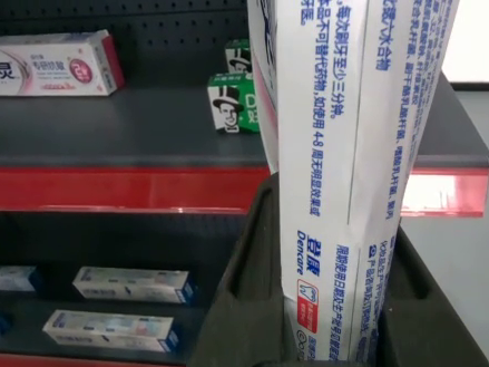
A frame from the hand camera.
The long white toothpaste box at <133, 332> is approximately 6 centimetres in width.
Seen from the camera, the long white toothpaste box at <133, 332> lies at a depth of 61 centimetres.
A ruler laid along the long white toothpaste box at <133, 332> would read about 23 centimetres.
